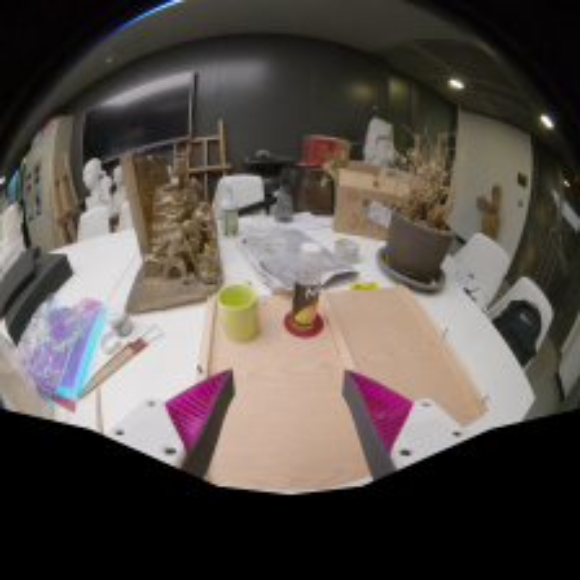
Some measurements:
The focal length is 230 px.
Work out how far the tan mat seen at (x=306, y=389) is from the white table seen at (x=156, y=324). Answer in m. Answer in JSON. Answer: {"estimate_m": 0.374}
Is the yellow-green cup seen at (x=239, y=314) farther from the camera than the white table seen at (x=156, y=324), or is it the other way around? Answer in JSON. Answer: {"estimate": "white table"}
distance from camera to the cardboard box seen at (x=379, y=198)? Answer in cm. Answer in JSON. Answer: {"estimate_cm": 81.8}
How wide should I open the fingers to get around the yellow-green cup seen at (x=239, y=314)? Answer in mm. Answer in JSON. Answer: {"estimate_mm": 74}
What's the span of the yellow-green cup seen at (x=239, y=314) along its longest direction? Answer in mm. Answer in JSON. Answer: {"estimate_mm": 116}
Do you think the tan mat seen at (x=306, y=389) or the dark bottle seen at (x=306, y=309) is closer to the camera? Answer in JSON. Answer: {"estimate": "tan mat"}
